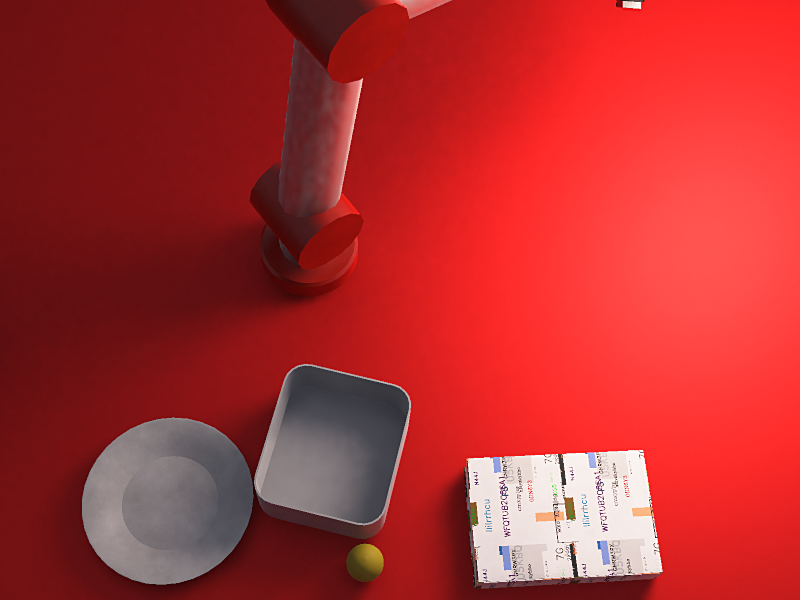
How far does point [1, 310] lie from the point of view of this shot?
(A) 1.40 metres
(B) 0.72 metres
(A) 1.40 metres

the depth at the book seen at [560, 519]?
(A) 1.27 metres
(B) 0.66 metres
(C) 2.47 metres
(A) 1.27 metres

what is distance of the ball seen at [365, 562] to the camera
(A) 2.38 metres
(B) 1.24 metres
(B) 1.24 metres

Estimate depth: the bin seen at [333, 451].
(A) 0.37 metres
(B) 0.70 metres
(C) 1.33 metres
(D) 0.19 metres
(C) 1.33 metres

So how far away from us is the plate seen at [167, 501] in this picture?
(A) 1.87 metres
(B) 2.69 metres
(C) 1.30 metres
(C) 1.30 metres

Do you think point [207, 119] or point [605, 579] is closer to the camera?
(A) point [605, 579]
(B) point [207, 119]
(A) point [605, 579]

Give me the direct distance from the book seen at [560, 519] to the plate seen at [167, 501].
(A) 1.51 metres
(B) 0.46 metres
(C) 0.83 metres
(B) 0.46 metres

